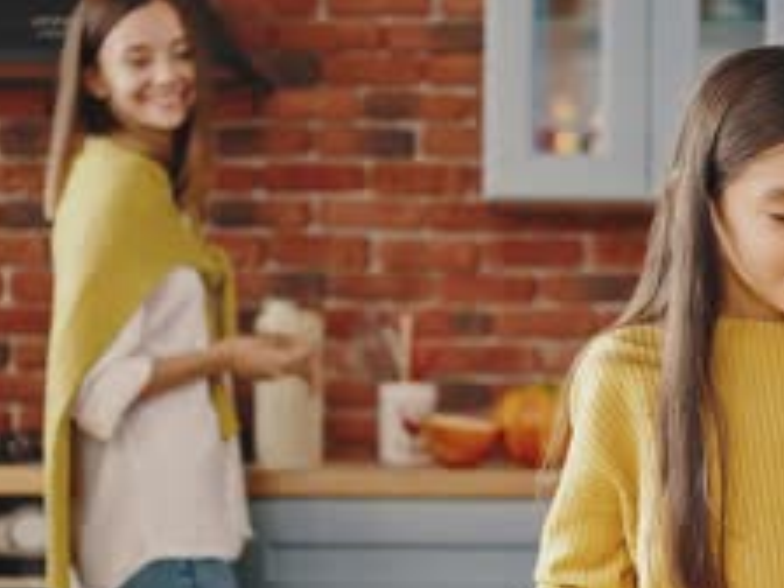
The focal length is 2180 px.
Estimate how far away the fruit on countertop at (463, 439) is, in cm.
385.5
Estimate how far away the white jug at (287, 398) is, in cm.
386.1
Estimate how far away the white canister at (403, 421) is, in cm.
390.6
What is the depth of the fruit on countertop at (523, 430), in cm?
390.0
